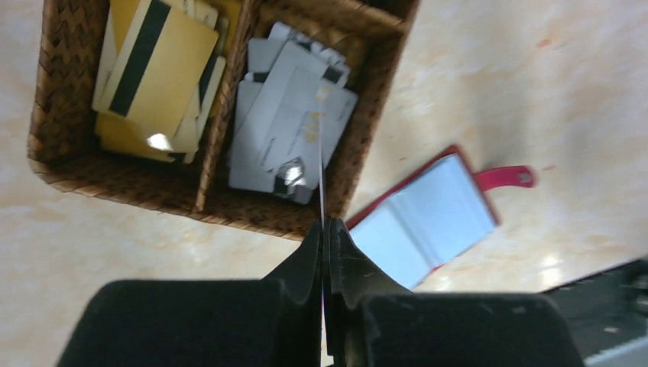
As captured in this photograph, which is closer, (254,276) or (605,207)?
(254,276)

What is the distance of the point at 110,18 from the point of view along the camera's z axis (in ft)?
0.730

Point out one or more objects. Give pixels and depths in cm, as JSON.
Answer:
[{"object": "credit cards", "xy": [290, 130], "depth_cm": 26.3}]

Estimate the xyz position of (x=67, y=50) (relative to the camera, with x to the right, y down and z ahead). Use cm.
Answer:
(-15.3, -7.8, 19.1)

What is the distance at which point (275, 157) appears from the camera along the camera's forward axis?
26.8 centimetres

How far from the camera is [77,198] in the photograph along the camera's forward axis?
0.885 feet

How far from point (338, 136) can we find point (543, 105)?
0.203 m

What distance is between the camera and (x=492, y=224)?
32.8cm

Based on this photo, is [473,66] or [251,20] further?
[473,66]

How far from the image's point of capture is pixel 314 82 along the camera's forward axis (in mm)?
256

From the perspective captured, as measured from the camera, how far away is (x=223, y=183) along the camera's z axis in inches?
10.66

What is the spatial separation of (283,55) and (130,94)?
11.4 cm

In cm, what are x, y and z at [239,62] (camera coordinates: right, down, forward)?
(-6.1, -8.3, 22.4)

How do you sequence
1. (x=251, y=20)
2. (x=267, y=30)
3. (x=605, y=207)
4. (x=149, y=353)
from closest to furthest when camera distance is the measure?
(x=149, y=353) → (x=251, y=20) → (x=267, y=30) → (x=605, y=207)

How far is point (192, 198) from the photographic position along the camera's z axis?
0.237 meters

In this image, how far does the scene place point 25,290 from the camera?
28.5 centimetres

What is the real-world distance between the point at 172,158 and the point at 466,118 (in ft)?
0.842

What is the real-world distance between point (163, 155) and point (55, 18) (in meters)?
0.107
